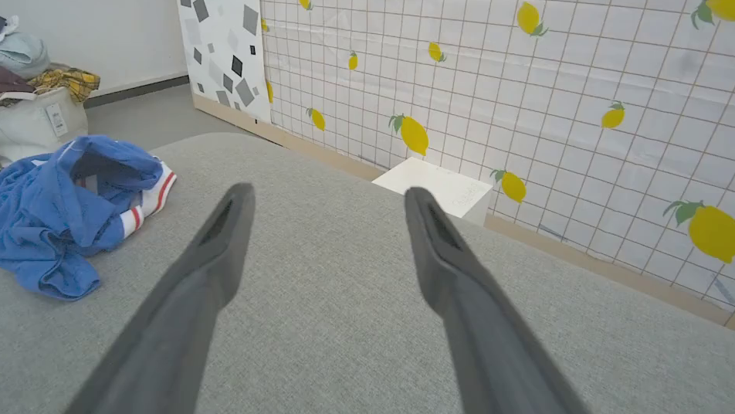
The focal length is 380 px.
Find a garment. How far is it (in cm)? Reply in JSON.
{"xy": [67, 201], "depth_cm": 32.1}
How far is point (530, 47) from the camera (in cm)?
73.2
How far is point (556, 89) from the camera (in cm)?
72.5
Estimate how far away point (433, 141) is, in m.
0.954
